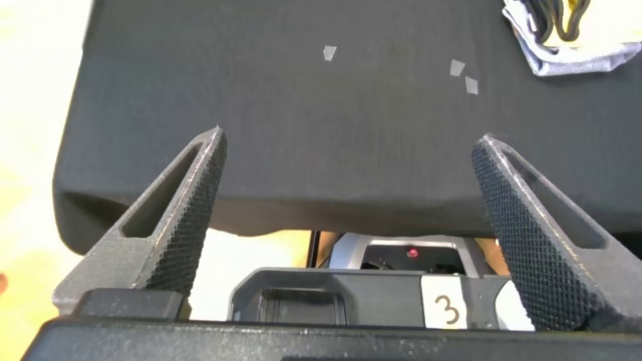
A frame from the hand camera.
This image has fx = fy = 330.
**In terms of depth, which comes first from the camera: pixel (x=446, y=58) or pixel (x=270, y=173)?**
The closer one is pixel (x=270, y=173).

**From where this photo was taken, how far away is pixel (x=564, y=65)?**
I'd say 49.4 centimetres.

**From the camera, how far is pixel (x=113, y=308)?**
About 6.4 centimetres.

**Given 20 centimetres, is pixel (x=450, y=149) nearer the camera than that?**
No

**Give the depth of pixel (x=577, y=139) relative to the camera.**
I'd estimate 51.3 centimetres.

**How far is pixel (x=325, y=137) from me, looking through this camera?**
Close to 47.0 centimetres.

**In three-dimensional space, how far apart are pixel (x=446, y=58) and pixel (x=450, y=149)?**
Roughly 16.5 centimetres in a straight line.

